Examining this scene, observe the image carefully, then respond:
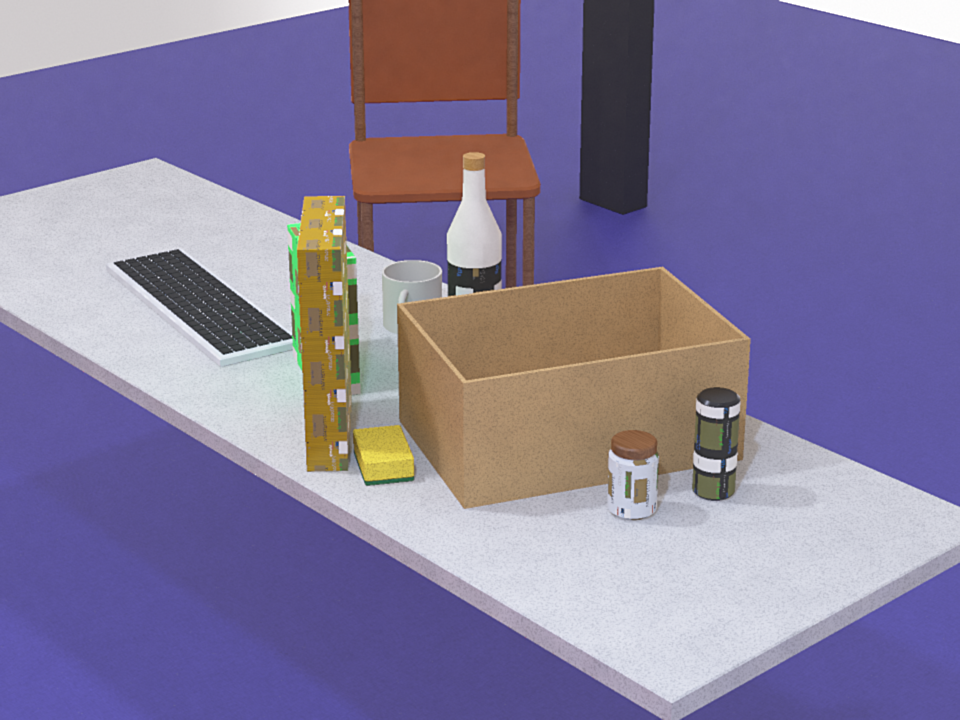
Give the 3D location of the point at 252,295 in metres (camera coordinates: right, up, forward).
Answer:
(-0.352, 0.100, 2.990)

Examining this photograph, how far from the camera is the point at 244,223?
328.1cm

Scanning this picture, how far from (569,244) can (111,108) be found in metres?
2.003

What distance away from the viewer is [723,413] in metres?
2.330

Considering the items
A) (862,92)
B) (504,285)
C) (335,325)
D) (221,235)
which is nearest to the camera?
(335,325)

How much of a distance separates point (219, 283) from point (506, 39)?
1951 millimetres

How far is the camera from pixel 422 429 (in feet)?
8.166

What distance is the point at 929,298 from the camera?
16.680 ft

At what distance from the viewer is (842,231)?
554.0cm

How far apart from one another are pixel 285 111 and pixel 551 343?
414.5cm

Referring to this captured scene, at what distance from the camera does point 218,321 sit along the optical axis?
112.37 inches

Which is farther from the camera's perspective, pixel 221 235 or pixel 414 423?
pixel 221 235

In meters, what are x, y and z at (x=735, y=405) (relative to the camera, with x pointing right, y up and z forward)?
(0.308, -0.055, 2.334)

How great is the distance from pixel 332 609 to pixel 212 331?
1013mm

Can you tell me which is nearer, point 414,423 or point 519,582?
point 519,582

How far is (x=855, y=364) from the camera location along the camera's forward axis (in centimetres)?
470.5

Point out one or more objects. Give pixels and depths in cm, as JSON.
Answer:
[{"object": "box", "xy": [325, 332], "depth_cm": 237.7}, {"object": "can", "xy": [716, 443], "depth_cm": 234.7}]

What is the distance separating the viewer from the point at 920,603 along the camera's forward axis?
3.702m
